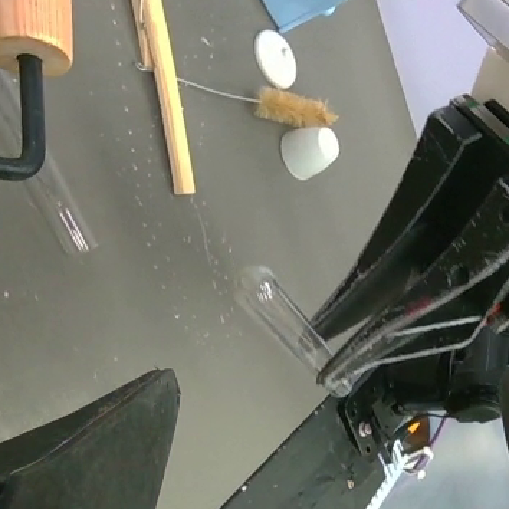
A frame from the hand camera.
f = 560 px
From the viewpoint of someone standing in front of the camera but facing toward the lens, on which side, left or right, does the brush @ (278,107) sit relative to the wooden stick @ (154,10)?
Left.
If the box drawn around the wooden stick @ (154,10) is expanded until it covers the brush @ (278,107) too, which vertical edge of the box stays where it was, the left or right one?
Left.
